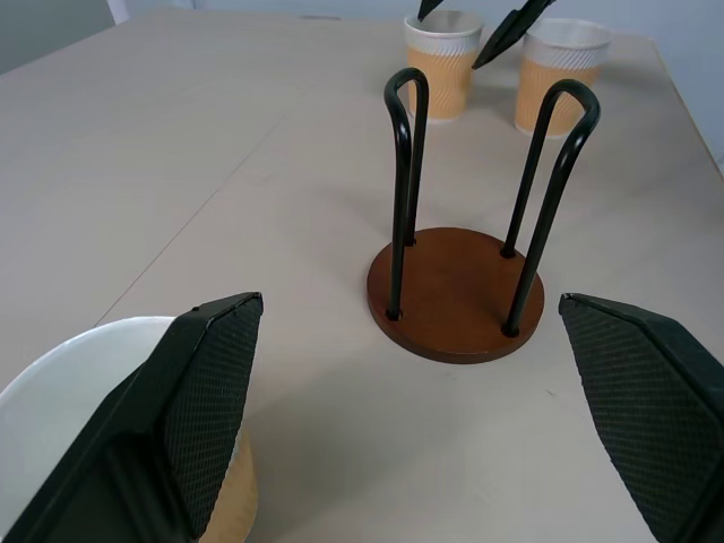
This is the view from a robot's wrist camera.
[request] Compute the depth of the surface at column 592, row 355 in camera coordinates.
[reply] roughly 9.1 centimetres
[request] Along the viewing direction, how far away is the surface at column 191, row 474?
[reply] roughly 6.7 centimetres
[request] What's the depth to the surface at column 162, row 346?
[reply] roughly 7.1 centimetres
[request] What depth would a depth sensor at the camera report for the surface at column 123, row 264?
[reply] roughly 30.8 centimetres
